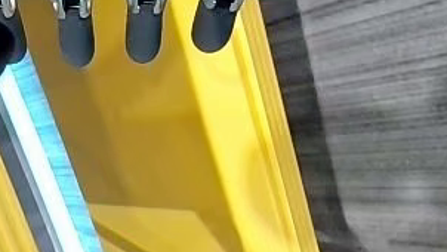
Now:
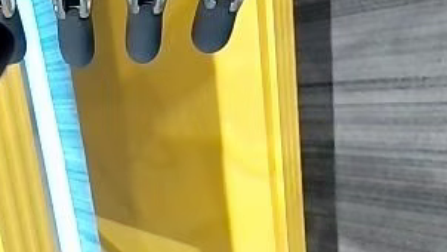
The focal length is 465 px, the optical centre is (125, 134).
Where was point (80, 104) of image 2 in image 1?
[49, 97]
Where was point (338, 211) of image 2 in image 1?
[330, 146]
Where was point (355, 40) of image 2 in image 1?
out of view
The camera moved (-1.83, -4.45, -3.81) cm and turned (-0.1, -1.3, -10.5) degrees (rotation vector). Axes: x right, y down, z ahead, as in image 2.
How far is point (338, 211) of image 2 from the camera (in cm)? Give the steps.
In image 1: (330, 146)
Lens distortion: small
Without the rotation = (330, 146) rotated by (0.1, 1.3, 10.5) degrees = (337, 184)
Parallax in y = 184 - 211 = -27 px
Pixels from centre = 184 - 134 = 50 px
Depth = (focal length × move down - pixels from centre × move ahead) / parallax = (465 × (-4.45) - 50 × (-3.81)) / (-27) = (-2069.25 - (-190.5)) / (-27) = -1878.75 / (-27) = 69.6 cm
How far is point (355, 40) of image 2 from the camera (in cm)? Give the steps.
In image 1: out of view, so can't triangulate
Estimated depth ≈ 62.0 cm
